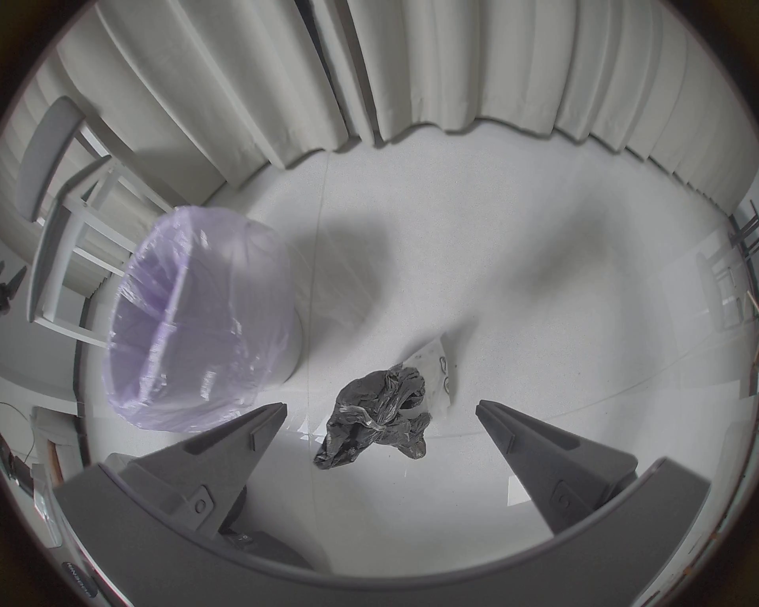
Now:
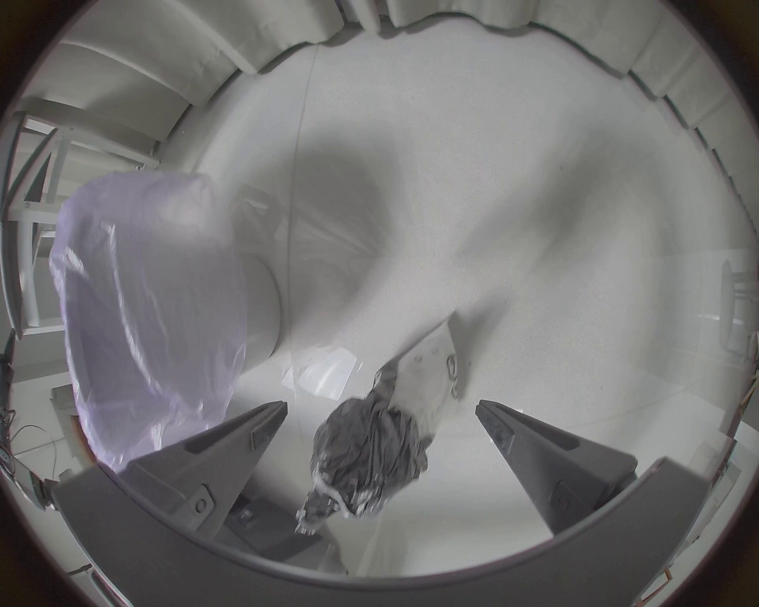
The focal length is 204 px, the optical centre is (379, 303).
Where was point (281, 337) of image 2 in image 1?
[300, 360]
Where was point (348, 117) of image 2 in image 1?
[353, 207]
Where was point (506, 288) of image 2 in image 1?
[472, 307]
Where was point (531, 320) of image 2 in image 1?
[496, 326]
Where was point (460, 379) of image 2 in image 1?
[450, 378]
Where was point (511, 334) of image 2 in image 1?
[483, 339]
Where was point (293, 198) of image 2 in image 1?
[315, 260]
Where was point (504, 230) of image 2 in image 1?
[463, 269]
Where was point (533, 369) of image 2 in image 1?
[510, 364]
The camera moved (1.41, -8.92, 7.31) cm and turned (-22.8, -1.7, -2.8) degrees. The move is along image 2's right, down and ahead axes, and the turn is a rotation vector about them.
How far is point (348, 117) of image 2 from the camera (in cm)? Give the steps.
Match in image 1: (353, 207)
Lens distortion: too large to triangulate
Depth by eye: about 23.4 cm
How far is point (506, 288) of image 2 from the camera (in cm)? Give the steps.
Match in image 1: (472, 307)
Lens distortion: too large to triangulate
Depth by eye: about 20.9 cm
